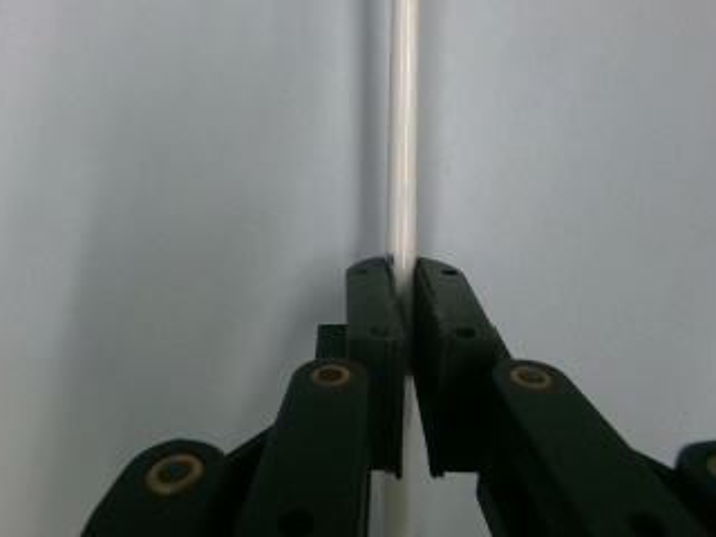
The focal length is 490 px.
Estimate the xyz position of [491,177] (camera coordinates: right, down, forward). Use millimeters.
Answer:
(33, -22, 120)

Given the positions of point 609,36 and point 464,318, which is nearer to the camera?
point 464,318

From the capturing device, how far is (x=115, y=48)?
0.393ft

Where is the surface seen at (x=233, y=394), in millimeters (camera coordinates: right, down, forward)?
(-31, 32, 121)

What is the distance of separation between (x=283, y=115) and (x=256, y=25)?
0.023 m

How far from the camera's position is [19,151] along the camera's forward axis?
0.120m

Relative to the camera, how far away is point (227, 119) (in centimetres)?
12.0

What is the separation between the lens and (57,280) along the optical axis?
0.121m

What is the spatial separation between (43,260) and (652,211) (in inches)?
6.00

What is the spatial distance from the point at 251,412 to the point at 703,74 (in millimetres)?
140

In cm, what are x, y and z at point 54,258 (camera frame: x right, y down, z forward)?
(-7.6, -0.3, 12.1)

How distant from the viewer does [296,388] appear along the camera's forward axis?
0.221 ft

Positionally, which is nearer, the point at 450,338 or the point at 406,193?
the point at 450,338

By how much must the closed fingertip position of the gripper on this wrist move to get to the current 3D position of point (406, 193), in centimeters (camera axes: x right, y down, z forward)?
(0.2, -2.5, 0.2)

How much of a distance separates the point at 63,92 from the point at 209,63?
0.037m

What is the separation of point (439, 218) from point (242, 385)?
0.211 ft

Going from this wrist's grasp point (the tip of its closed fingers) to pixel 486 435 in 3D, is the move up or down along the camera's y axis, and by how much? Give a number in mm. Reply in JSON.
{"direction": "down", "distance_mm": 18}

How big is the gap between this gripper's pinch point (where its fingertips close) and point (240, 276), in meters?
0.040

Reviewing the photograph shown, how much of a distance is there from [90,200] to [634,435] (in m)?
0.148

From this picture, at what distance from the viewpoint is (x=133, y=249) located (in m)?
0.121

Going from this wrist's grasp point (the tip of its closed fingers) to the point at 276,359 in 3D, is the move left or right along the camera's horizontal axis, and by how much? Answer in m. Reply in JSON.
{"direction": "left", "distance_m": 0.030}

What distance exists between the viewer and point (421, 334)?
0.288 feet

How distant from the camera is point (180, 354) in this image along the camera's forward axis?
0.121m

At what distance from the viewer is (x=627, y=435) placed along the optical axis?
0.398ft

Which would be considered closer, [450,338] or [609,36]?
[450,338]
